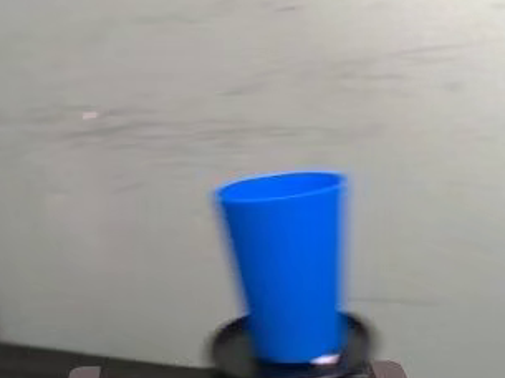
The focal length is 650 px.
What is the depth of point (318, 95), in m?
0.695
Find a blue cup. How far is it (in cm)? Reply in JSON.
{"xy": [285, 216], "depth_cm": 28.4}
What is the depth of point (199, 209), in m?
0.804
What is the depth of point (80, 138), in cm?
87.5
